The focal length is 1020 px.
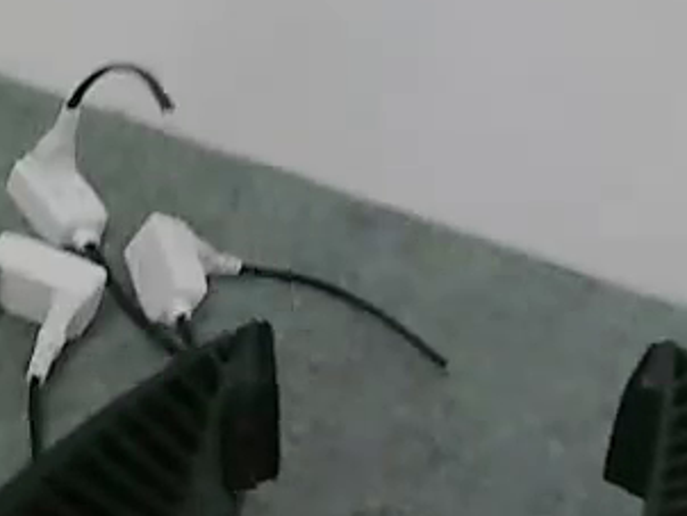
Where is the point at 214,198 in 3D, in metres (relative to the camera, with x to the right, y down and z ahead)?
(-0.070, -0.032, 0.562)

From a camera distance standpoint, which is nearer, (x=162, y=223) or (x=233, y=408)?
(x=233, y=408)

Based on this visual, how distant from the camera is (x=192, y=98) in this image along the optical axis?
2.033ft

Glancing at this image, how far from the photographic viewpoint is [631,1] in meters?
0.579

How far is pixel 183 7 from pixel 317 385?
242mm

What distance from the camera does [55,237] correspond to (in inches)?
18.63

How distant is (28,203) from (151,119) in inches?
4.92

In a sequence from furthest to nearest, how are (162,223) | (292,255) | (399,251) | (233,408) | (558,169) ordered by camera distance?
(558,169) > (399,251) > (292,255) > (162,223) > (233,408)

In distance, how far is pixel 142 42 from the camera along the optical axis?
1.962 feet

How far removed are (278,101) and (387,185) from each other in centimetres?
8.8

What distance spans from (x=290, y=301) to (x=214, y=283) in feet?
0.129

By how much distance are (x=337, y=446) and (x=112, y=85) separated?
274 millimetres

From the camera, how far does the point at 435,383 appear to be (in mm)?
517

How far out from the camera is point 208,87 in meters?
0.615

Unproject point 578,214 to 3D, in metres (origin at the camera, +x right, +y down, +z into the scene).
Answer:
(0.155, -0.028, 0.670)

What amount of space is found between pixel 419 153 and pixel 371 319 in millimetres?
147

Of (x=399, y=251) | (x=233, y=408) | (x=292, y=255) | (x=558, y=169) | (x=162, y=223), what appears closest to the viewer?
(x=233, y=408)

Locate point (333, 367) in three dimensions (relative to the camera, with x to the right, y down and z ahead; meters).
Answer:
(-0.005, 0.052, 0.496)

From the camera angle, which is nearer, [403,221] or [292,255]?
[292,255]

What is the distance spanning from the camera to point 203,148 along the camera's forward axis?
0.595 meters

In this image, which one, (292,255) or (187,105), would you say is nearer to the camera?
(292,255)

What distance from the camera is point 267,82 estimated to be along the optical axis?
61.3cm

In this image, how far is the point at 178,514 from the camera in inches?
3.86
